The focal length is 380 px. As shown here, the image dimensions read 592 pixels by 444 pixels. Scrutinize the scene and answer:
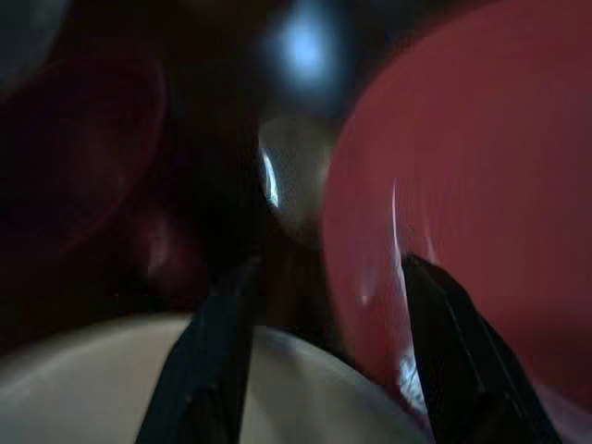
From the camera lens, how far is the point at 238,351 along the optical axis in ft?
0.256

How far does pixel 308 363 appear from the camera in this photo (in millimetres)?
103

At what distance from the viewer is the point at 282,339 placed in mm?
106

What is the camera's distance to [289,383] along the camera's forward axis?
10.8 centimetres

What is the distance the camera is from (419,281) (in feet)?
0.314

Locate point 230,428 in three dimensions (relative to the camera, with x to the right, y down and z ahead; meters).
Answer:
(-0.013, 0.041, 0.074)

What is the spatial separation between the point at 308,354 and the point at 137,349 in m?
0.053

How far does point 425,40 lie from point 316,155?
66 millimetres

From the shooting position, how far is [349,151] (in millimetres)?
152

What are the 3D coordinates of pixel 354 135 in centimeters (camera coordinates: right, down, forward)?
(2.3, -3.4, 15.3)

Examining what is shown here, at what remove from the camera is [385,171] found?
15.3 centimetres

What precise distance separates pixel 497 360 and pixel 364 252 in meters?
0.071

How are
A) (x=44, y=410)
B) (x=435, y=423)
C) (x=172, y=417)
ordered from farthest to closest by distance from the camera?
(x=44, y=410)
(x=435, y=423)
(x=172, y=417)

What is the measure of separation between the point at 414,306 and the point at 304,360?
0.109 feet

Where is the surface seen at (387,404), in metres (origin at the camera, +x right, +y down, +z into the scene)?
(0.023, 0.046, 0.095)

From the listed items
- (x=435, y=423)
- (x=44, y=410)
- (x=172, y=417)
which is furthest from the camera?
(x=44, y=410)

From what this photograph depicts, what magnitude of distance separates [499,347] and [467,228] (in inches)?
3.51

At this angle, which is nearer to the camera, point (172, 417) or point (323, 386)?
point (172, 417)

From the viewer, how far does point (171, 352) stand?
0.232 feet

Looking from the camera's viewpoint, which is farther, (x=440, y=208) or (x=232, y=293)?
(x=440, y=208)

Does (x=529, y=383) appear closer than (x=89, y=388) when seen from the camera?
Yes

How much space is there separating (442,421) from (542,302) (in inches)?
3.23

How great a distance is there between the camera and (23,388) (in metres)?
0.119
